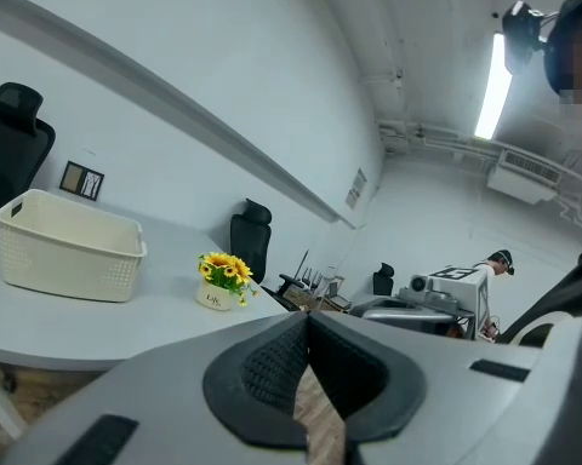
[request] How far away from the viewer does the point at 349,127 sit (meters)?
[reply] 1.870 meters
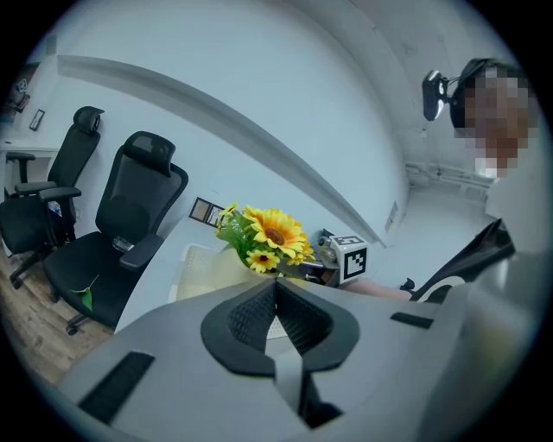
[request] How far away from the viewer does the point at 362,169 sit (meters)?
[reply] 1.194 meters
